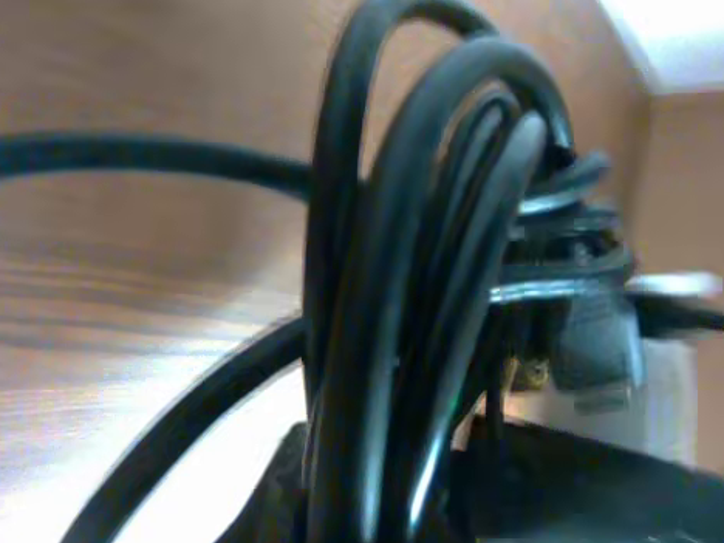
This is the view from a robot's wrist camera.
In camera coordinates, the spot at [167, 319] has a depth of 10 inches.
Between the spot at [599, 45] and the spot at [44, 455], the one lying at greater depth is the spot at [599, 45].
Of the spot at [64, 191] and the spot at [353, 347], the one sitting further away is the spot at [64, 191].
